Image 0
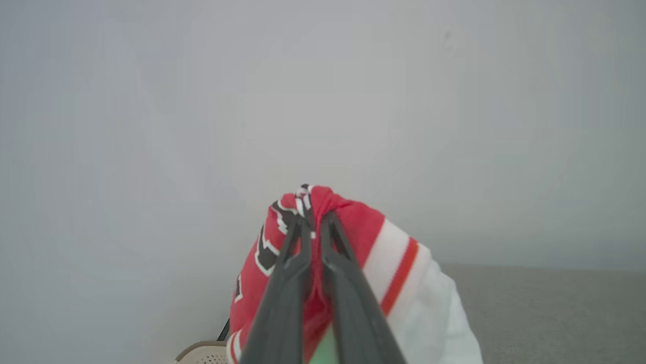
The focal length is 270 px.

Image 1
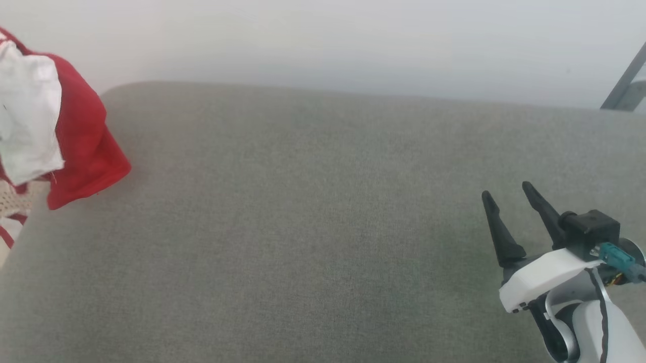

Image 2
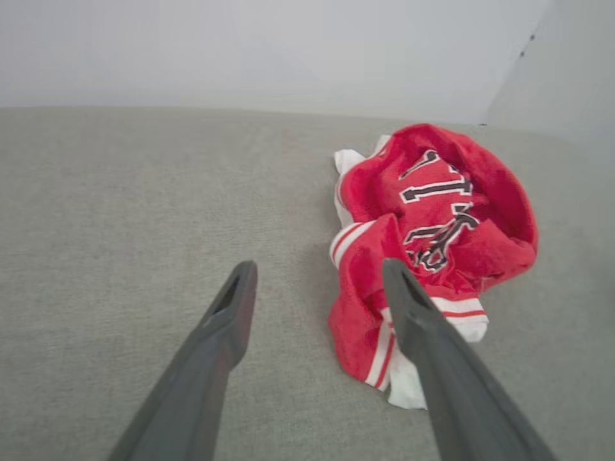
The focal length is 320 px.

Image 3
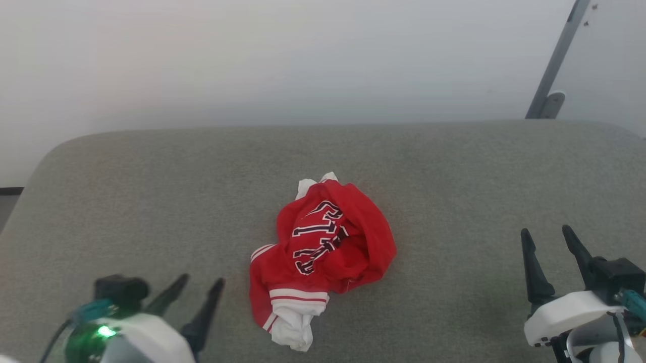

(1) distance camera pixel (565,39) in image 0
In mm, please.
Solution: 350 millimeters
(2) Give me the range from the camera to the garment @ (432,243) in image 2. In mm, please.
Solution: 229 millimeters
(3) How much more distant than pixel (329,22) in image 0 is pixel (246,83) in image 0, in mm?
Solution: 83 millimeters
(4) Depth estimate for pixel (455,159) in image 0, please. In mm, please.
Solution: 477 millimeters
